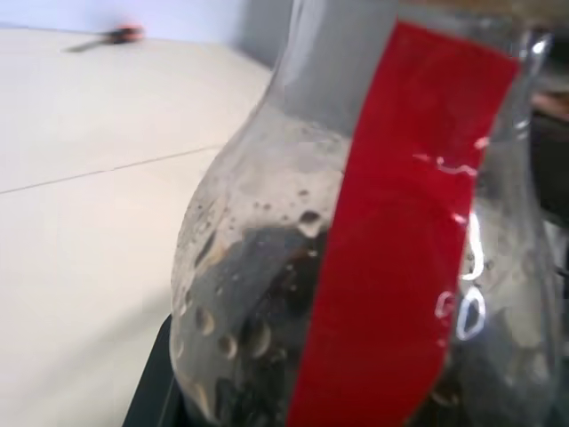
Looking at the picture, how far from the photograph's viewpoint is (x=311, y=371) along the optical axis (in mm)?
73

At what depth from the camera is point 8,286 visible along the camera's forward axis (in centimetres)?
20.3

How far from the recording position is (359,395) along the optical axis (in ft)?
0.261

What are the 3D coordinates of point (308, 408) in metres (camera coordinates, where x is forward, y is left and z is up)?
(0.069, -0.005, -0.039)

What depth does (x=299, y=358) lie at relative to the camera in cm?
7.2

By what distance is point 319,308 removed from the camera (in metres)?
0.088

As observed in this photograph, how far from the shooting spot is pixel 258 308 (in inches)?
3.30

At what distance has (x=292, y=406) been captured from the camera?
0.068m

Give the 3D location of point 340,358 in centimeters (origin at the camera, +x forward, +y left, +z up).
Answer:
(8.1, -1.3, -3.3)

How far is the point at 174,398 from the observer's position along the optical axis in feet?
0.237

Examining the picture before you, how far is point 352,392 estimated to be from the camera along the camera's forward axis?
78mm
